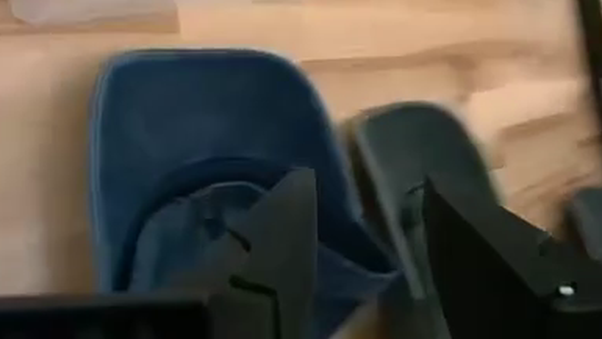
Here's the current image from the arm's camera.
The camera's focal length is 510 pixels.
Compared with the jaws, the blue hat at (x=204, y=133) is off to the left.
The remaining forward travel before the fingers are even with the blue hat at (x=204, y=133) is 18.3 cm.
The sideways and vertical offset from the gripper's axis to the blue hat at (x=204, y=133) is 8.7 cm to the left and 6.5 cm down.
